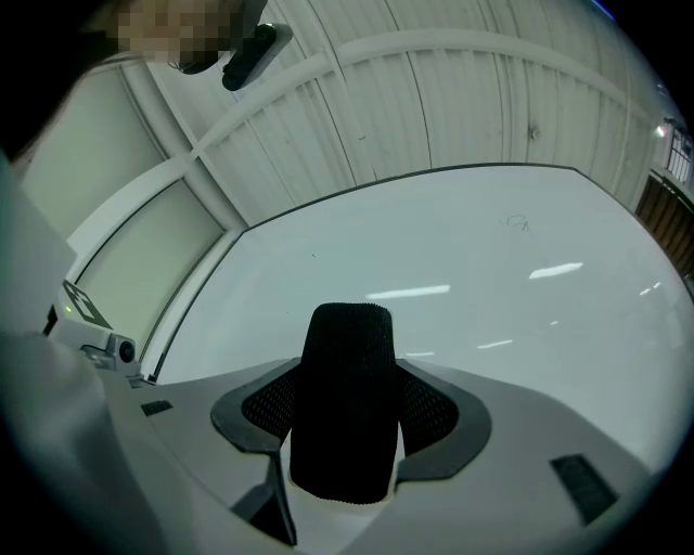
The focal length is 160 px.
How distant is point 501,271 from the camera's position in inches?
6.55

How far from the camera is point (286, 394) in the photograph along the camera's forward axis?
79mm

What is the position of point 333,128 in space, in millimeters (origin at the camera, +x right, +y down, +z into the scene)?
(-112, -1093, 971)

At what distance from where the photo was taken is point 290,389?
8.3cm

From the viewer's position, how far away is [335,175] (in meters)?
1.256

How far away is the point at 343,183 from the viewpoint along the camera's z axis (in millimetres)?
1310

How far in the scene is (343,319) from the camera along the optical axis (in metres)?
0.103

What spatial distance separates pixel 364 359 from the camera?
0.091 m

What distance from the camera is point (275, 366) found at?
8.4 cm

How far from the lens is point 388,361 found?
9.1 centimetres
